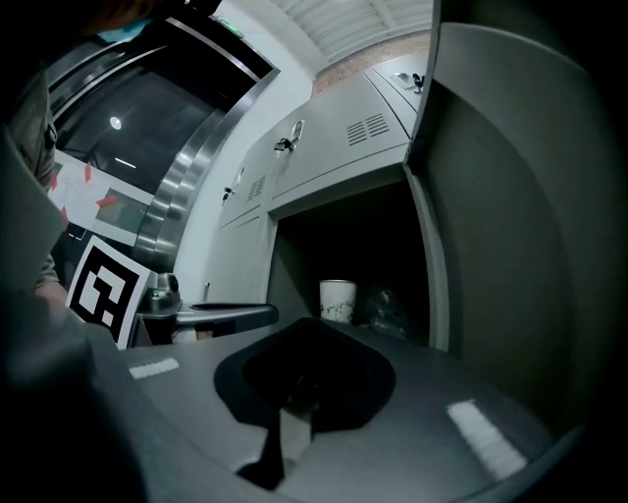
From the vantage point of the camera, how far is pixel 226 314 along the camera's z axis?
107 millimetres

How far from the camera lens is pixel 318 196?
22.4cm

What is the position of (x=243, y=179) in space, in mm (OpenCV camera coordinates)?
(-238, -232, 452)

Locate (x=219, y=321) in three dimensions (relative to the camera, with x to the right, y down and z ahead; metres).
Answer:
(-0.076, 0.060, 0.100)

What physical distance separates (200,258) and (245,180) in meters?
0.309

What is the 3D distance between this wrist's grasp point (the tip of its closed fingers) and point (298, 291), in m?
0.256

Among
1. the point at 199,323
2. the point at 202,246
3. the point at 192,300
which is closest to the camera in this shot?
the point at 199,323

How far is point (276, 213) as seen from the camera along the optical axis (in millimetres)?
279

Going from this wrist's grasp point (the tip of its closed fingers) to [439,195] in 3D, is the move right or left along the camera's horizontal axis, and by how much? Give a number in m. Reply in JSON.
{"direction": "right", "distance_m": 0.122}

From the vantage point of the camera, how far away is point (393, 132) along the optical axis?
0.163 metres

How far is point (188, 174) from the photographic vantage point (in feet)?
1.335

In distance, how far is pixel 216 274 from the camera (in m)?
0.355

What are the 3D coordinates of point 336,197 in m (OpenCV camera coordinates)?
(0.034, -0.075, 0.216)

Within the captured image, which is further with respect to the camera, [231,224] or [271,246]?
[231,224]

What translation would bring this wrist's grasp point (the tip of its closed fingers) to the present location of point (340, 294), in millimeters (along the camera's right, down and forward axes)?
(52, 27, 136)

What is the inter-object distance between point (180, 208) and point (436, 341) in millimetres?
648

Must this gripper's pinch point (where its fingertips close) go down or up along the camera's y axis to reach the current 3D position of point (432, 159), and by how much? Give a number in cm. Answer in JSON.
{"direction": "up", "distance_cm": 13.8}

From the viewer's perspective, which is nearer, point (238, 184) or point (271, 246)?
point (271, 246)

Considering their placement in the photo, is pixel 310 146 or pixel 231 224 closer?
pixel 310 146

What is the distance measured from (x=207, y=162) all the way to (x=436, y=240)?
715 mm

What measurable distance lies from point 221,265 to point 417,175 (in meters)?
0.433

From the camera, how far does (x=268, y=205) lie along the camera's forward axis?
288 millimetres

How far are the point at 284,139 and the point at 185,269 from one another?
48.7 centimetres

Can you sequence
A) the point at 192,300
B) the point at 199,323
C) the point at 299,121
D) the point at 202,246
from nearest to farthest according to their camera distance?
the point at 199,323
the point at 299,121
the point at 192,300
the point at 202,246

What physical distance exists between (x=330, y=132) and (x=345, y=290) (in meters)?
0.301

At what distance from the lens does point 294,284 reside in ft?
1.129

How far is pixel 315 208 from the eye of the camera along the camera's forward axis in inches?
9.87
